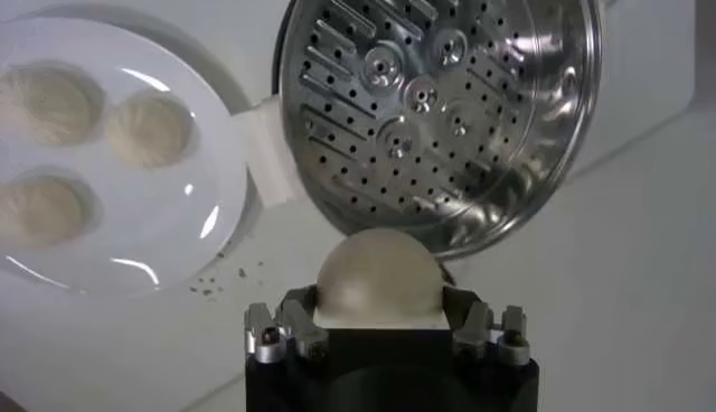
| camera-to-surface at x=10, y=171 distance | 40.8 centimeters. |
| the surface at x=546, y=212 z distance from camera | 67.1 centimeters. |
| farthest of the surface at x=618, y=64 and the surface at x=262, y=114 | The surface at x=618, y=64. |
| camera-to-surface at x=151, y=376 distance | 54.5 centimeters. |
